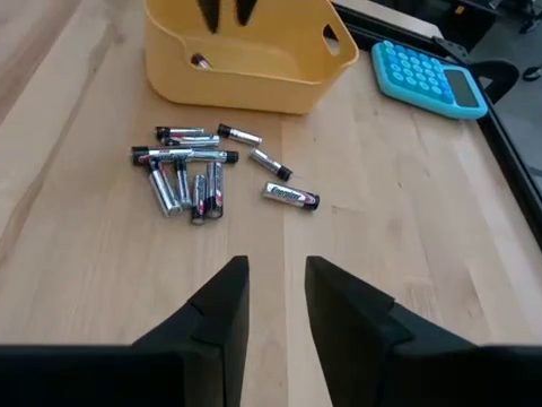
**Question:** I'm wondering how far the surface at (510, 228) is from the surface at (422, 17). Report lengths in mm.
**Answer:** 2100

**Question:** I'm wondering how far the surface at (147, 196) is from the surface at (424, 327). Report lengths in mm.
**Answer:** 248

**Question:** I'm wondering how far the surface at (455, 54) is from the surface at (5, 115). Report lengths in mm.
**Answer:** 620

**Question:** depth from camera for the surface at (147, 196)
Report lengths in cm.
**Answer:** 27.8

